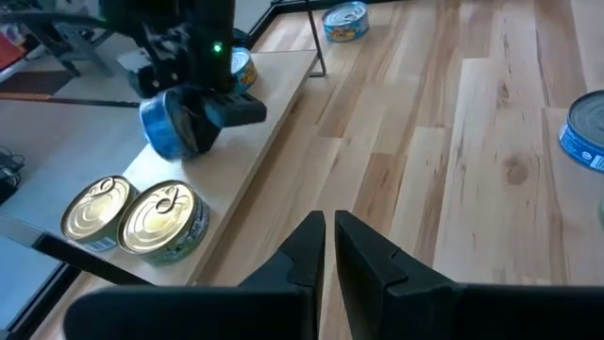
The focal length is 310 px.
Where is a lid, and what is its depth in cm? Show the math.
Position in the image: (162, 209)
Opposite edges: (122, 245), (190, 189)
Span in pixels = √((190 − 122)² + (245 − 189)²) = 88 px
Actual span ≈ 8.4 cm
Distance from the camera = focal length × actual span ÷ span in pixels = 310 × 8.4 ÷ 88 = 29.6 cm
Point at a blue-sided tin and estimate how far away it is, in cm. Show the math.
Position in the image: (346, 17)
Opposite edges: (324, 27), (367, 17)
Span in pixels = √((367 − 324)² + (27 − 17)²) = 44 px
Actual span ≈ 7.8 cm
Distance from the camera = focal length × actual span ÷ span in pixels = 310 × 7.8 ÷ 44 = 55.0 cm
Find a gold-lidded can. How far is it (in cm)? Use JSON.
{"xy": [162, 228], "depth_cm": 29.6}
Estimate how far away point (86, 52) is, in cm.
303.5
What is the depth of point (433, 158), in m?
0.349
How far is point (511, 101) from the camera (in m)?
0.367
